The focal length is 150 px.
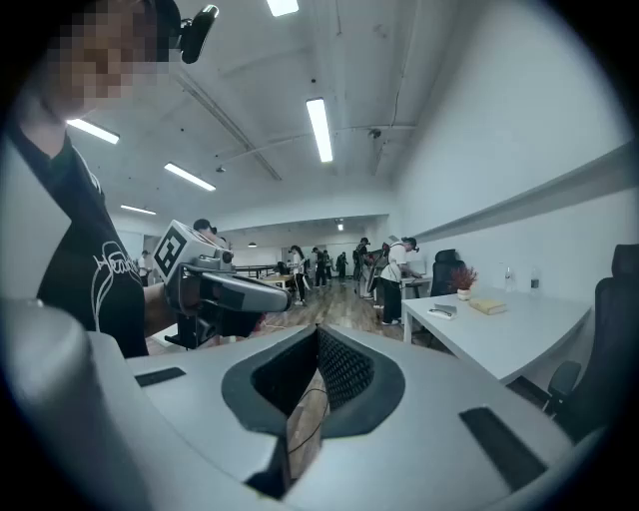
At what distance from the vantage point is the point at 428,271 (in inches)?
88.02

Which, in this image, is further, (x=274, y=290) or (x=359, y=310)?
(x=359, y=310)

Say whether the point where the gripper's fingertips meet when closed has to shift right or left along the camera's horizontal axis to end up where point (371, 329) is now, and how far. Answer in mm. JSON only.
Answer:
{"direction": "right", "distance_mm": 850}

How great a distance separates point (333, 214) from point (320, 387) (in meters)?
3.254

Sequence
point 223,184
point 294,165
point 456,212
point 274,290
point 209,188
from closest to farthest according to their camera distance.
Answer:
point 274,290 < point 456,212 < point 209,188 < point 294,165 < point 223,184

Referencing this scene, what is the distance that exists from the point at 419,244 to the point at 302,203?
279.2cm

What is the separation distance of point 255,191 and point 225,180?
949mm

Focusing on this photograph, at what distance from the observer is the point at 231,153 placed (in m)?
2.651

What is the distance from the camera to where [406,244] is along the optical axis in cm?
224.6

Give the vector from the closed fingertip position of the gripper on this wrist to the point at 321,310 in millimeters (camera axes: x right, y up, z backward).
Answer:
(90, -1252, -3133)

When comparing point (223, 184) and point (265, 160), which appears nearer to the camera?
point (265, 160)

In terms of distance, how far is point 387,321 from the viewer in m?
2.205

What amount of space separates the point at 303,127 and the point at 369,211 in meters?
2.254

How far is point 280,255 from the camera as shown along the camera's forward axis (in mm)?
5262

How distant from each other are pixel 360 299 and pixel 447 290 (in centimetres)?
276.1

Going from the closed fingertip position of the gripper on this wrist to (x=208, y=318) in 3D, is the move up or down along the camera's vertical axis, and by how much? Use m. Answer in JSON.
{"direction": "down", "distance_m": 0.040}

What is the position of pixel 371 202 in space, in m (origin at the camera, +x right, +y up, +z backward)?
(1.272, 1.197, -3.373)

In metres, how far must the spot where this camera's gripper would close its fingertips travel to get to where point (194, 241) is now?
0.178

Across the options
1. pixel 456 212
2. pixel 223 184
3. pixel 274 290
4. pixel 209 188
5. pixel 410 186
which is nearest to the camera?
pixel 274 290

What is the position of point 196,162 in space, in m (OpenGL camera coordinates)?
(-2.859, 2.120, -2.647)

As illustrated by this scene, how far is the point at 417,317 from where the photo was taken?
0.822 m

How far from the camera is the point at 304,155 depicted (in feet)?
9.674

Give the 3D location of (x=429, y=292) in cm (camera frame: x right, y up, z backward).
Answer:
(174.3, -63.3, -200.7)

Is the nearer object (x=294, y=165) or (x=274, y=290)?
(x=274, y=290)

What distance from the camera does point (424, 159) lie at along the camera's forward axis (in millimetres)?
1743

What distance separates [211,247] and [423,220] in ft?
8.792

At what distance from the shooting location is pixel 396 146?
2.283 metres
